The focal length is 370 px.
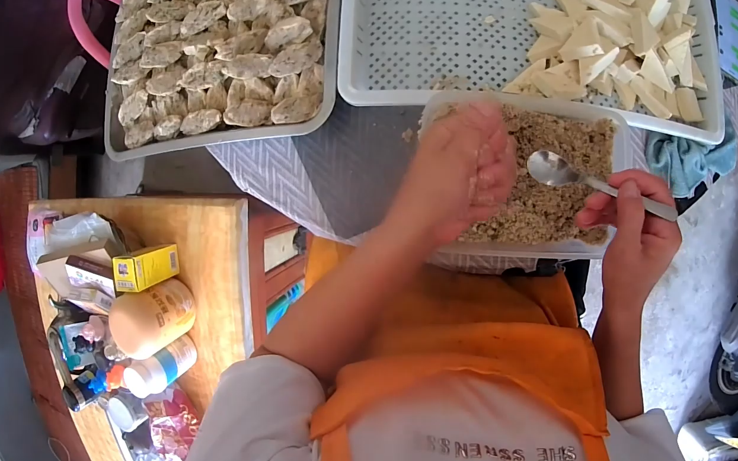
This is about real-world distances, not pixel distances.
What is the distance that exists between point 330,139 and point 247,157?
0.344ft

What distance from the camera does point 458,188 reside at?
0.238 m

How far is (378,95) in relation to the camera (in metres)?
0.348

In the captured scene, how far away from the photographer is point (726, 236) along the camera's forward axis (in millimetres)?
877

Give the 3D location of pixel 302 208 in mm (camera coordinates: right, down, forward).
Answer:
(-77, -26, 417)

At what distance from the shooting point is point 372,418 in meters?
0.210

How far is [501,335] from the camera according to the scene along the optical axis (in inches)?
11.41

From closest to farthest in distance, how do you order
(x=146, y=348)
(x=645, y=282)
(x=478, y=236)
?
1. (x=645, y=282)
2. (x=478, y=236)
3. (x=146, y=348)

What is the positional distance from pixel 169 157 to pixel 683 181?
152.5 centimetres

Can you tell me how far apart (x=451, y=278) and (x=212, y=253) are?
411 mm

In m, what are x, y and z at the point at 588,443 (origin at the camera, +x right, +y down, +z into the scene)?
(0.144, 0.141, 0.179)

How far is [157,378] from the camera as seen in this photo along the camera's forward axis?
503mm

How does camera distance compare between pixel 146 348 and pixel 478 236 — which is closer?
pixel 478 236

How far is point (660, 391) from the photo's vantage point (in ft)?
3.335

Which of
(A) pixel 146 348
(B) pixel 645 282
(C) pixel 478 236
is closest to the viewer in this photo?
(B) pixel 645 282

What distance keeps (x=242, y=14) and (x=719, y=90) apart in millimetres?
573

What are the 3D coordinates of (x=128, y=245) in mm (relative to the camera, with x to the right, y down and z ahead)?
(-428, 18, 541)

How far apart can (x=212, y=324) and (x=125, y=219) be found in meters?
0.289

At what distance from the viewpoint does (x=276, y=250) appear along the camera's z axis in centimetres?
84.3

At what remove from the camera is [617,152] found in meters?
0.287

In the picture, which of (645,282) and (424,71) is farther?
(424,71)

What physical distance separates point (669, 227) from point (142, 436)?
1.024 metres
